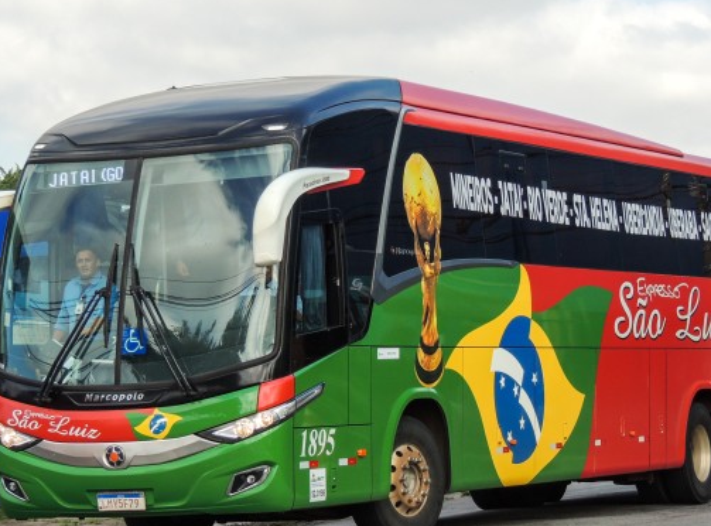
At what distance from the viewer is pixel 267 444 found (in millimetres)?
13269

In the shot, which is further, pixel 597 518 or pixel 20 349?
pixel 597 518

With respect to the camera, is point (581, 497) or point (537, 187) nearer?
point (537, 187)

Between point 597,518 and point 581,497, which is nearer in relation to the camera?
point 597,518

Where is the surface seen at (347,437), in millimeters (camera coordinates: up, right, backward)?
(-1365, -66, -14130)

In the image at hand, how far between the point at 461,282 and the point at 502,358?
3.48 ft

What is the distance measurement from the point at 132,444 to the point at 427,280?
10.7 ft

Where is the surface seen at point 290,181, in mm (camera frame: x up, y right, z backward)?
(589, -471, -13090)

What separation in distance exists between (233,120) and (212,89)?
1.32m

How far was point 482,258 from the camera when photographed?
16301 mm

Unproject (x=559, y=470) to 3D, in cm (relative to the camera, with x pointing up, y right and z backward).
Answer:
(-200, 197, -1744)

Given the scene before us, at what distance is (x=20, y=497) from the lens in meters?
13.9

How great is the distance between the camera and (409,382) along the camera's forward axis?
1501cm

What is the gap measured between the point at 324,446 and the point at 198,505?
3.78 feet

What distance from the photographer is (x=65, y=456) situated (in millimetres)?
13582

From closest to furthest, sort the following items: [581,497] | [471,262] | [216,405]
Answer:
[216,405]
[471,262]
[581,497]

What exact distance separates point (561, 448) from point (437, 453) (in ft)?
8.21

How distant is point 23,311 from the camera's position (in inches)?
555

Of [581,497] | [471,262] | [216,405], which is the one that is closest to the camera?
[216,405]

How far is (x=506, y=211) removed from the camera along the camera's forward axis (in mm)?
16813

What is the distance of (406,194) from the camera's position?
15159 millimetres

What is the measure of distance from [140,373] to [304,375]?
1225mm

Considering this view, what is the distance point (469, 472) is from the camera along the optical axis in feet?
52.1
